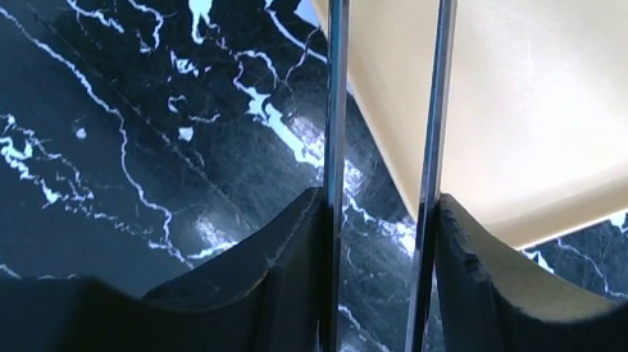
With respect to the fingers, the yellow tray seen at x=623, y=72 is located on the right.
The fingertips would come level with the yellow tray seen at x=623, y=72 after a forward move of 6.6 cm.
